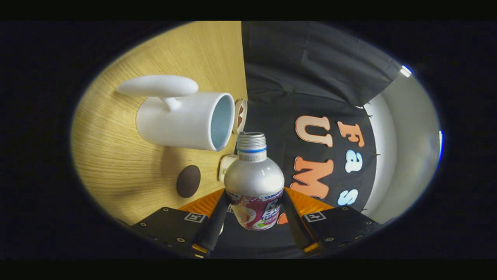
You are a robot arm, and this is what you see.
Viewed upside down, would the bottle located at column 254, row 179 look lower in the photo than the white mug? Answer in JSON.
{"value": "no"}

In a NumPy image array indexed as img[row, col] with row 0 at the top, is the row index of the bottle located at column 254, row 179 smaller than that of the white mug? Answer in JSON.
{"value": "no"}

